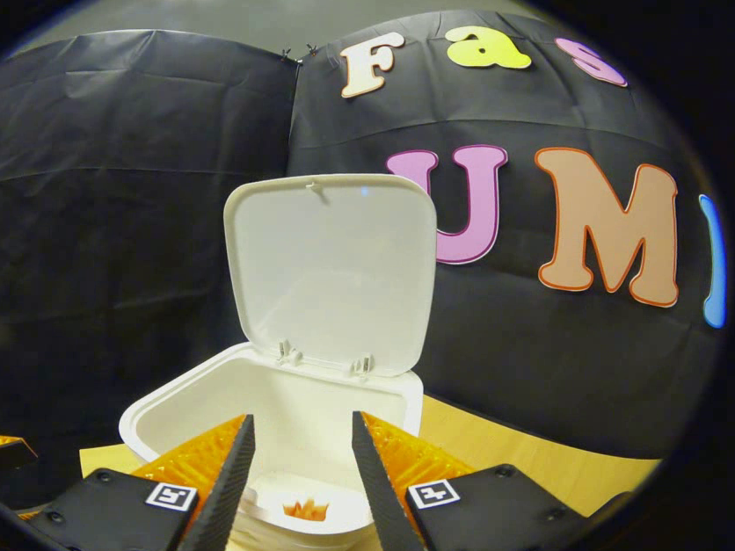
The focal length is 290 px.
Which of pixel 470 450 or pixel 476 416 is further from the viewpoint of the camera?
pixel 476 416

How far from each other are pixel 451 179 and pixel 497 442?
601 mm

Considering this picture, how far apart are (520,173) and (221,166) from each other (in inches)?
33.00

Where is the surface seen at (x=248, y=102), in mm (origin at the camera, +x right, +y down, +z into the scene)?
(-374, -756, 830)

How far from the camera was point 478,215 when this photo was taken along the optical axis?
564 mm

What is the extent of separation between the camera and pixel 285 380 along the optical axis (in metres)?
0.255

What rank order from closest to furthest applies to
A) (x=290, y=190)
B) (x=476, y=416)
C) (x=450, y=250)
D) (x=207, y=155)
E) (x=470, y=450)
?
(x=290, y=190) < (x=470, y=450) < (x=476, y=416) < (x=450, y=250) < (x=207, y=155)

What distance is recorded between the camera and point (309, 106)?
36.03 inches

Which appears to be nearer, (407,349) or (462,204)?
(407,349)

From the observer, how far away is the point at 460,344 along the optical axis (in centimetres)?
59.6

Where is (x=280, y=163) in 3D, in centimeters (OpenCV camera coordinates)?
(-29.8, -48.9, 98.4)

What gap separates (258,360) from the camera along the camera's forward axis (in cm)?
25.5

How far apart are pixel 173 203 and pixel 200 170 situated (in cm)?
14.9

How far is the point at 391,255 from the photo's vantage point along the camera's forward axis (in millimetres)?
212

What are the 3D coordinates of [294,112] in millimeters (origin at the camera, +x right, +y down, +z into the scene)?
(-242, -776, 989)

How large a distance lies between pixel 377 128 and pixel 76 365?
3.778 feet

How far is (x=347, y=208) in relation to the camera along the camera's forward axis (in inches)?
8.27

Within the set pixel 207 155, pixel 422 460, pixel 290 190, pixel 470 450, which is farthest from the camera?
pixel 207 155

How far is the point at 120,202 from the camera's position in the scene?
1.817 feet

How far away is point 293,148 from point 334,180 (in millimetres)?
950

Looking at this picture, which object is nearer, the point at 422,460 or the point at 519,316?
the point at 422,460

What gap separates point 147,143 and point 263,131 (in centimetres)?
43.3

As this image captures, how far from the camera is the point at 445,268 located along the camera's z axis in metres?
0.622
